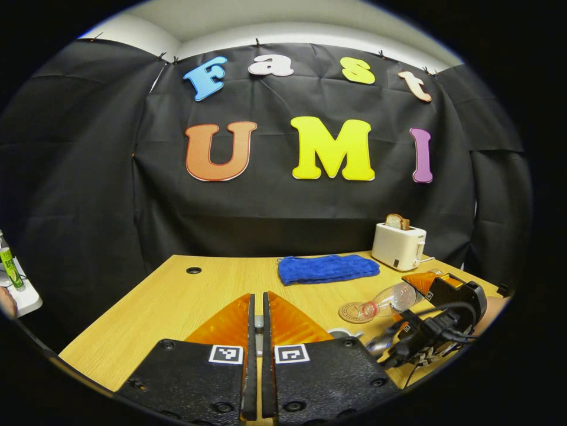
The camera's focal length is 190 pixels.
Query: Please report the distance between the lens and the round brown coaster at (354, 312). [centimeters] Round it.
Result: 37 centimetres
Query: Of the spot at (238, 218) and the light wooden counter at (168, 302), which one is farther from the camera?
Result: the spot at (238, 218)
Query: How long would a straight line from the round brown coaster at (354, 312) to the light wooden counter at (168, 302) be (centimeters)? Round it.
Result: 45 centimetres
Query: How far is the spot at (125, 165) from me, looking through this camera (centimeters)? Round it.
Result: 57 centimetres
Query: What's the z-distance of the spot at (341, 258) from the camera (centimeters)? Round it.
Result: 65 centimetres
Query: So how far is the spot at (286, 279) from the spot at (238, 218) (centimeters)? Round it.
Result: 32 centimetres
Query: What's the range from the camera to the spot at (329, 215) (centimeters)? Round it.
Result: 72 centimetres
